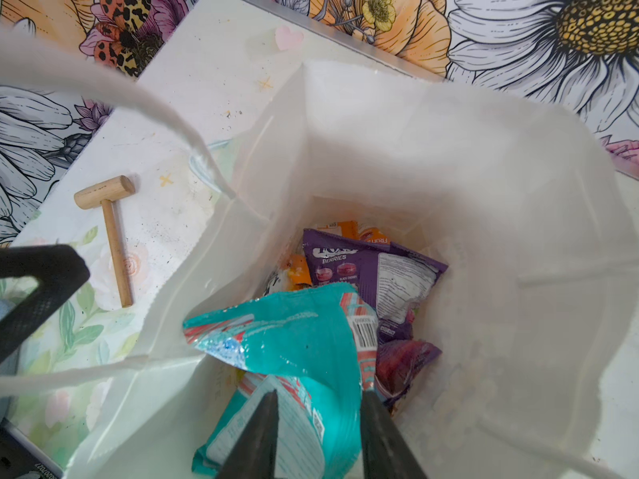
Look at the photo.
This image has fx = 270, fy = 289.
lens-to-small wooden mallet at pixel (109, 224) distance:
15.4 inches
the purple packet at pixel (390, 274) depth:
8.8 inches
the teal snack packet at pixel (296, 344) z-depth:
4.8 inches
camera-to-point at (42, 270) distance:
4.0 inches
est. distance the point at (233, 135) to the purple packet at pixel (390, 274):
13.5 inches
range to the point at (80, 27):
16.8 inches
